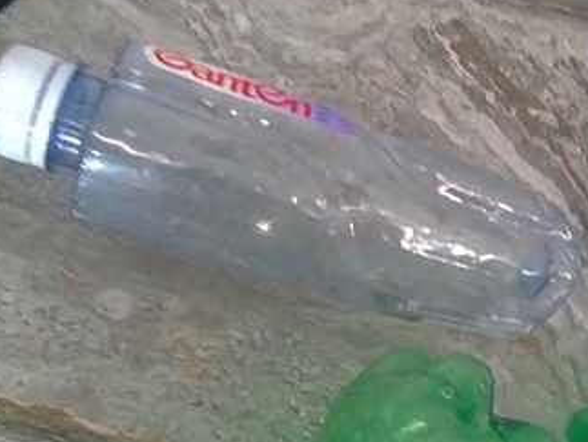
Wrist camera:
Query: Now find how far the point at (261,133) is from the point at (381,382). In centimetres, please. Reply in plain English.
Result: A string stretched from the point at (381,382) to the point at (261,133) would measure 7.7 cm.
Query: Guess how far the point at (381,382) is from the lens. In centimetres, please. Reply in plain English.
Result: The point at (381,382) has a depth from the camera of 18.3 cm.
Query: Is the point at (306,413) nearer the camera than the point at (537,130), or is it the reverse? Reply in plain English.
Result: Of the point at (306,413) and the point at (537,130), the camera is closer to the point at (306,413).
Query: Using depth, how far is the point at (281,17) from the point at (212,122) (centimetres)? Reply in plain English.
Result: The vector from the point at (281,17) to the point at (212,122) has a length of 11.3 cm.
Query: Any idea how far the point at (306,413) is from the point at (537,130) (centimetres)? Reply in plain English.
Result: In the real scene, the point at (306,413) and the point at (537,130) are separated by 17.3 cm, point to point.
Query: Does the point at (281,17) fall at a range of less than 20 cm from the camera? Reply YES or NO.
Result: NO
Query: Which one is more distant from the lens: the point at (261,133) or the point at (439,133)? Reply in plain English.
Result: Between the point at (261,133) and the point at (439,133), the greater distance from the camera belongs to the point at (439,133).
